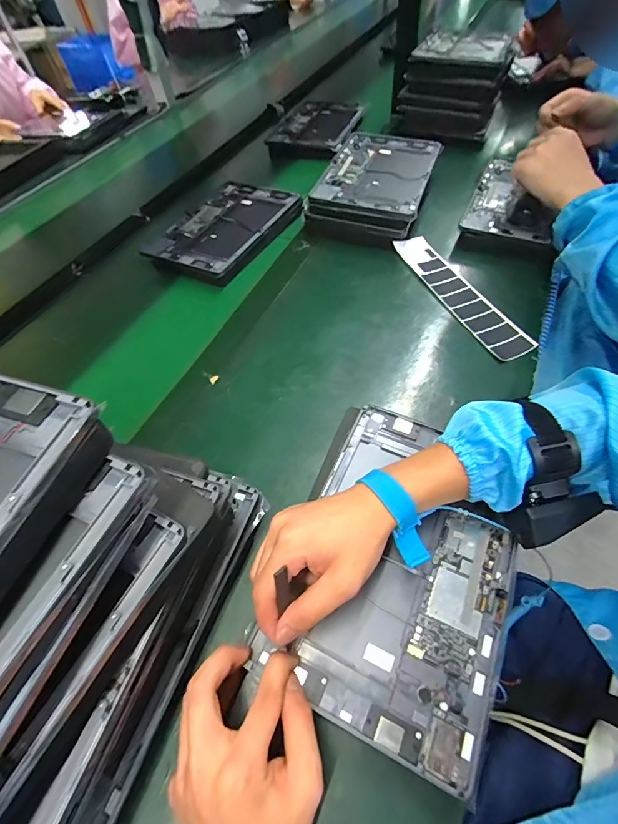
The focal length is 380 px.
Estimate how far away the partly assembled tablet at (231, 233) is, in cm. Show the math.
Edge pixels: (140, 252), (302, 198)
Real size ≈ 28.7 cm
Size in pixels = √((302 - 140)² + (252 - 198)²) = 171 px
Distance from the camera = focal length · real size / size in pixels = 380 · 28.7 / 171 = 63.8 cm
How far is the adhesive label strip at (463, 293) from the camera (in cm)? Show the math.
Edge pixels: (401, 241), (522, 356)
Real size ≈ 23.9 cm
Size in pixels = √((522 - 401)² + (356 - 241)²) = 167 px
Distance from the camera = focal length · real size / size in pixels = 380 · 23.9 / 167 = 54.4 cm
